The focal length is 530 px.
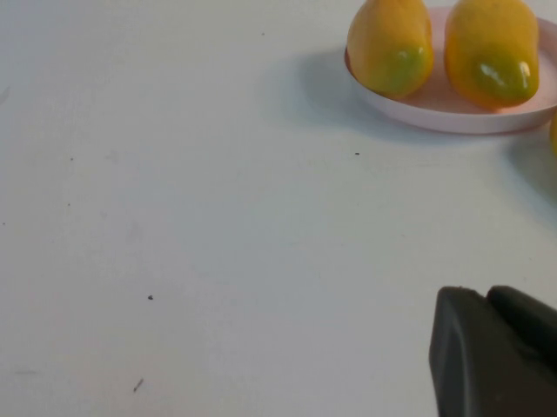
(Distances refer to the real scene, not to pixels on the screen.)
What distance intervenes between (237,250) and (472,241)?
13.2cm

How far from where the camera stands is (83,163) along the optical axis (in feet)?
1.243

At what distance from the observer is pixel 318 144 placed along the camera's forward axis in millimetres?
376

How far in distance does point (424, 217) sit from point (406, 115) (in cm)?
9.4

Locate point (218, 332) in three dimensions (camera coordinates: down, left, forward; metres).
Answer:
(0.056, 0.028, 0.263)

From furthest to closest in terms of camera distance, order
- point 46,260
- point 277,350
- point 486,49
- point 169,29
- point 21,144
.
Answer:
point 169,29 > point 21,144 > point 486,49 > point 46,260 > point 277,350

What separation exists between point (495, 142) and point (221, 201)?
191 millimetres

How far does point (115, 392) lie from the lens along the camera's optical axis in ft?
0.795

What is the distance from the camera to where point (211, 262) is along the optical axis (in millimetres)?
298

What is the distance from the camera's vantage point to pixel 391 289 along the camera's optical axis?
27.5 cm

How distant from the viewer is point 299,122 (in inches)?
15.74

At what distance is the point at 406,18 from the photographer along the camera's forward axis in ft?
1.200

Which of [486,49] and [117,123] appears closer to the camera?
[486,49]

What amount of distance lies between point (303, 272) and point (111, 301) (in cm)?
10.3

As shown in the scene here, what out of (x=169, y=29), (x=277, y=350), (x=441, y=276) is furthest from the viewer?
(x=169, y=29)

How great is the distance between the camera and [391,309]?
0.265 m

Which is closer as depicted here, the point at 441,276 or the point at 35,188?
the point at 441,276

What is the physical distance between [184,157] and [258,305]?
14.7 centimetres

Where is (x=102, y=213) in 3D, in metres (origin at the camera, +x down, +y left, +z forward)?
(-0.004, 0.110, 0.337)

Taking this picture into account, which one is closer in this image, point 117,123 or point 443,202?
point 443,202

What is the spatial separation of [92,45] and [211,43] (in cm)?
12.1

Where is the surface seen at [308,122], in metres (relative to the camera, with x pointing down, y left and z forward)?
(-0.075, -0.025, 0.399)

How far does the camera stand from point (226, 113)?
416mm
